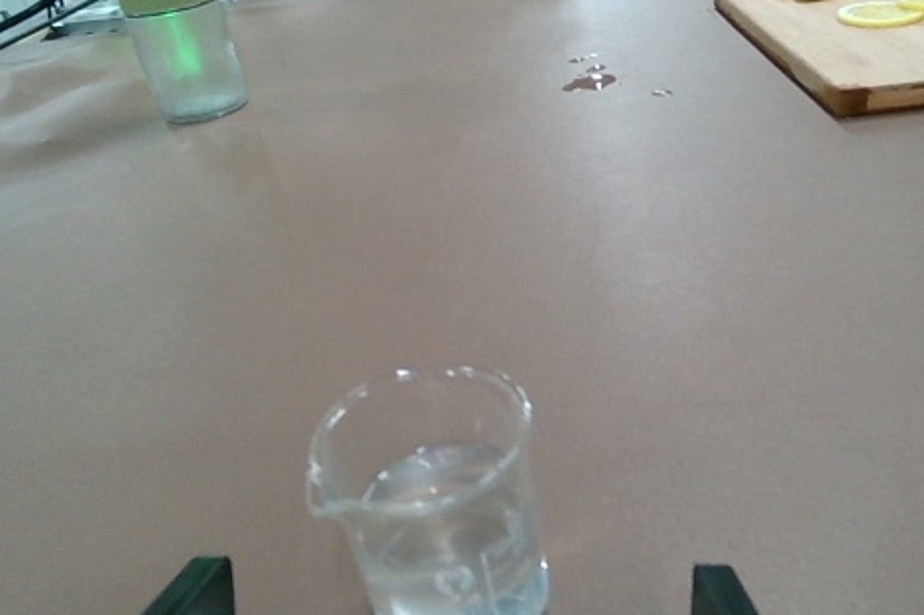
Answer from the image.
**Tell me how to nudge the arm so it's aiming right at the cup @ [430, 519]. I need it in cm.**
0.7 cm to the left, then 1.6 cm up

